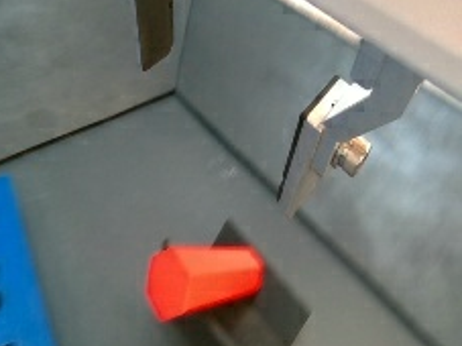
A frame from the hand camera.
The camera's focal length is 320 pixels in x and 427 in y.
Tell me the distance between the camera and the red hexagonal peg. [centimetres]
22.7 cm
